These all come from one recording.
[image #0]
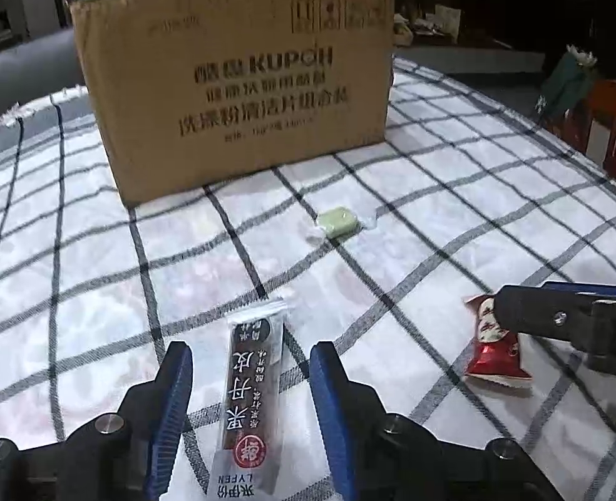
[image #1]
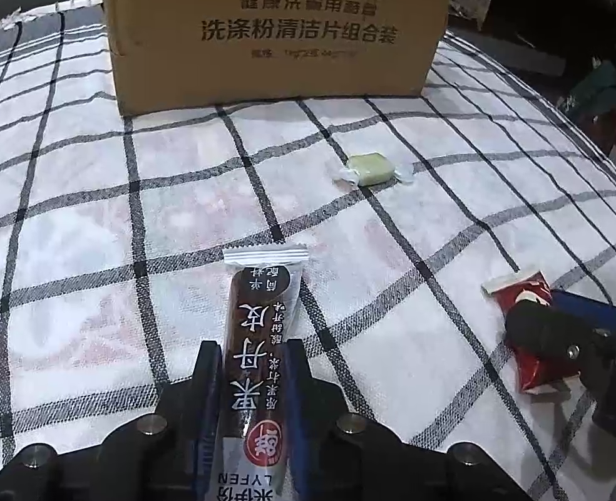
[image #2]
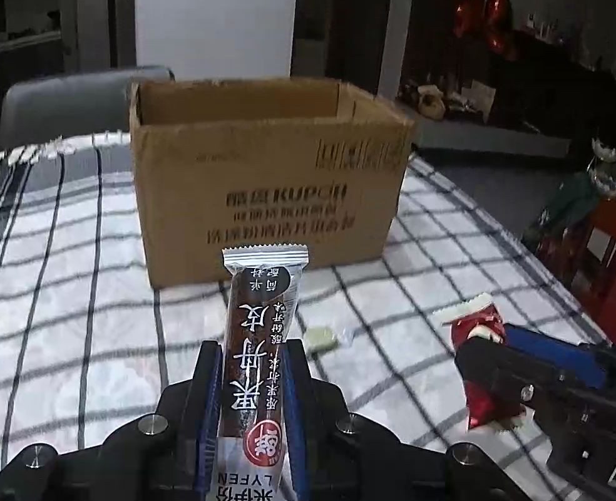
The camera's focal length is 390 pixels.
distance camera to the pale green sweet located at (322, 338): 0.30 m
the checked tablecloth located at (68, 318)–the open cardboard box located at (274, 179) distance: 0.21 m
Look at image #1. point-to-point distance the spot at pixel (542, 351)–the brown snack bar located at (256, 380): 0.11 m
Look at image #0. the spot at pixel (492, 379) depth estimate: 0.16 m
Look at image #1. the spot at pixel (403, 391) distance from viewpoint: 0.13 m
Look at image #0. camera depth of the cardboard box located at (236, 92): 0.24 m
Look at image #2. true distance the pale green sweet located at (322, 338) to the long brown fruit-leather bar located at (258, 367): 0.19 m
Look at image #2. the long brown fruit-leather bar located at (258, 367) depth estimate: 0.11 m
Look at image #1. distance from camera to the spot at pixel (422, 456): 0.07 m
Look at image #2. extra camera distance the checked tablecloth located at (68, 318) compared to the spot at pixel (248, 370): 0.17 m
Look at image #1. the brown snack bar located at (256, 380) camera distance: 0.11 m
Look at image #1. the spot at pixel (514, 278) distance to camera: 0.17 m
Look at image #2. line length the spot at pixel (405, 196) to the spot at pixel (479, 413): 0.43 m
